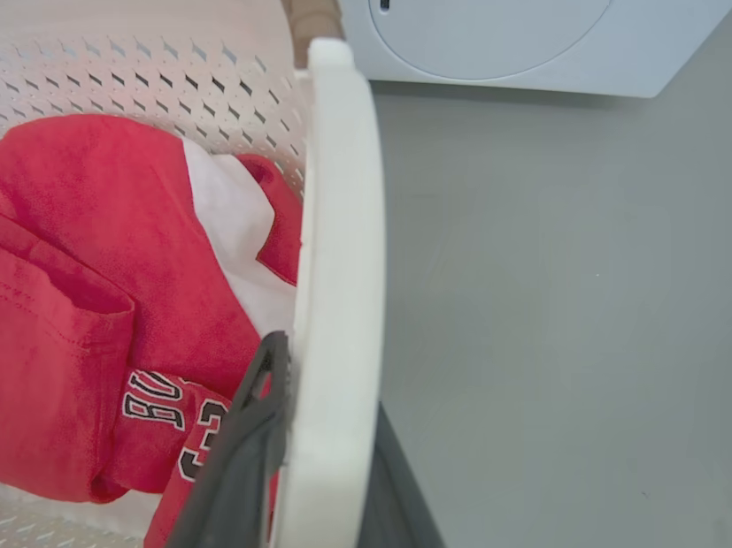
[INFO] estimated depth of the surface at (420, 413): 24.3 cm
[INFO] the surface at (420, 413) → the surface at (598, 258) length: 13.2 cm
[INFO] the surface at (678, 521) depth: 21.6 cm
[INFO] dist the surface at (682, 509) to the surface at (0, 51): 37.6 cm
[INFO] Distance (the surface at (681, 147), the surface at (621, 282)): 9.5 cm
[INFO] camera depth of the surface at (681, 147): 28.6 cm
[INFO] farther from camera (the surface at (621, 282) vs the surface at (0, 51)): the surface at (621, 282)
